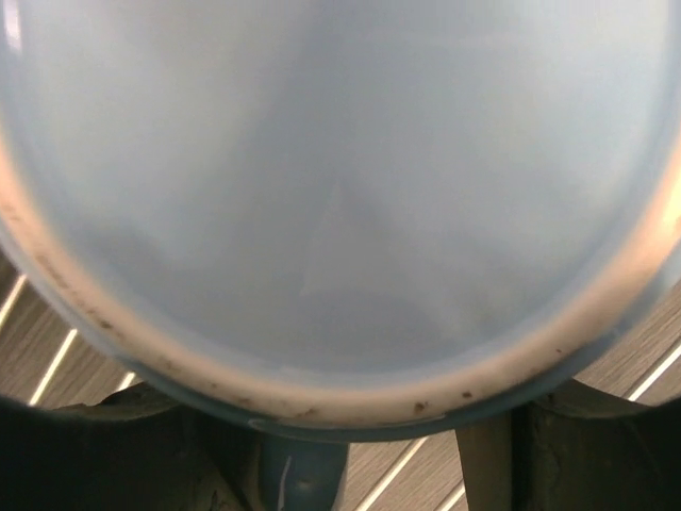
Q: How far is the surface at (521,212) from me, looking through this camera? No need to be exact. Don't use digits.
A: two inches
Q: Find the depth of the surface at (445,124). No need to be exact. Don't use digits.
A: two inches
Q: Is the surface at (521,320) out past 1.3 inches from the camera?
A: yes
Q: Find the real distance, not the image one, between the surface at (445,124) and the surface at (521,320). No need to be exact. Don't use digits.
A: one inch
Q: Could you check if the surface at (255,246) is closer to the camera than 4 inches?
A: yes
